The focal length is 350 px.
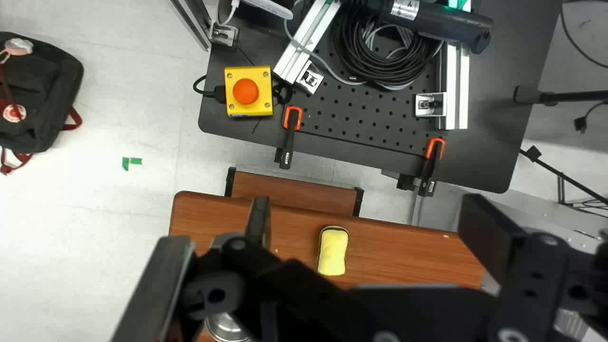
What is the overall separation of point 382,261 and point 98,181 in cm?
112.5

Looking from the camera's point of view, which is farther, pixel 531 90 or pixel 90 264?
pixel 90 264

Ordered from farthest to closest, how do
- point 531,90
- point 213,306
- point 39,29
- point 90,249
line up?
point 90,249 → point 39,29 → point 531,90 → point 213,306

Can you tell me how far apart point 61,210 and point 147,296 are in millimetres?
1490

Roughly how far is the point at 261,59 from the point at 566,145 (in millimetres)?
1426

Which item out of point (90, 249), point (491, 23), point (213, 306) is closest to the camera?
point (213, 306)

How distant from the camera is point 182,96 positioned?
1.292 m

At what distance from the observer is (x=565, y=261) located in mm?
106

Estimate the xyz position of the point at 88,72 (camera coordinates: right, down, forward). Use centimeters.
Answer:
(-76.9, -35.5, 124.2)

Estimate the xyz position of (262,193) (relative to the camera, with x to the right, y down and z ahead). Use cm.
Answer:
(-15.8, 8.1, 132.4)

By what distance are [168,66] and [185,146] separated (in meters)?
0.293

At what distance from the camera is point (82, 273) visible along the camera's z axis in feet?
4.411

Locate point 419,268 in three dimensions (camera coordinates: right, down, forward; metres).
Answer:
(0.224, 0.188, 0.680)

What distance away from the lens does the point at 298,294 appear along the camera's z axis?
86mm

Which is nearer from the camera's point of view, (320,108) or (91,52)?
(320,108)

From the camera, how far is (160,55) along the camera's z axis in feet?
4.140

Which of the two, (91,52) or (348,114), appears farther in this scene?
(91,52)

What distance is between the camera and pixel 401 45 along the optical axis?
1.941ft

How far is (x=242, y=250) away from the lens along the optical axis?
0.113m

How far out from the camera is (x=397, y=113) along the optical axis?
611 millimetres

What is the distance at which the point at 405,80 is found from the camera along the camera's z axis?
23.05 inches

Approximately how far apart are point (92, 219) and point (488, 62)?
1.379 meters

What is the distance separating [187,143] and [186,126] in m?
0.064
